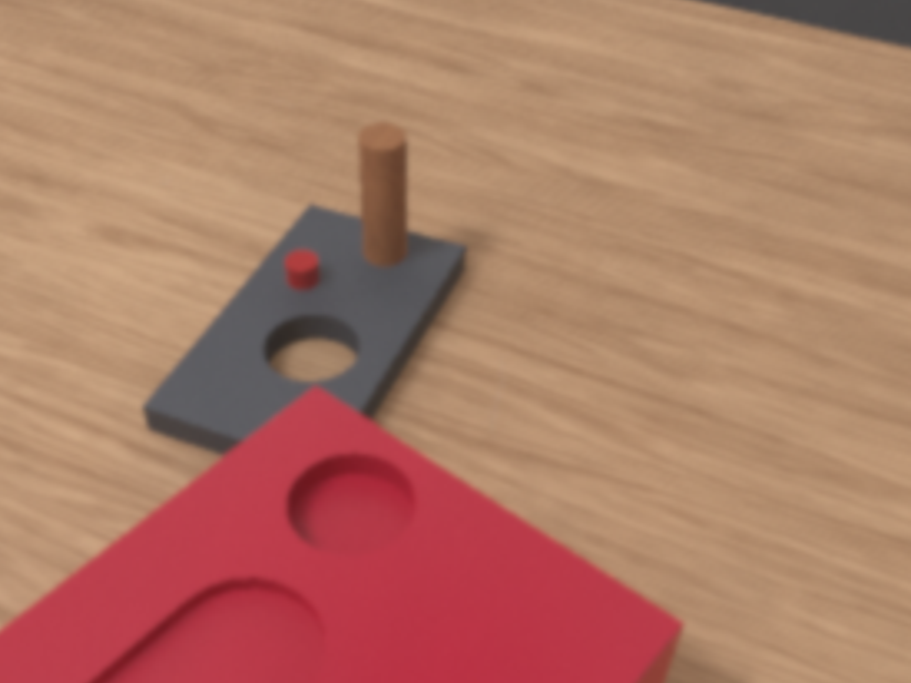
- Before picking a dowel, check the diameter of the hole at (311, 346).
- 3 cm.
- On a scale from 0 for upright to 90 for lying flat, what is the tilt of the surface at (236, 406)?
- 90°.
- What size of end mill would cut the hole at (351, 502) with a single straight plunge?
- 3 cm.
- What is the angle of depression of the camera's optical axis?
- 43°.
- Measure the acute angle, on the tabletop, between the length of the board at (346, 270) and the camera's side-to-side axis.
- 68°.
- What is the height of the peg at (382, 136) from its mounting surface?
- 5 cm.
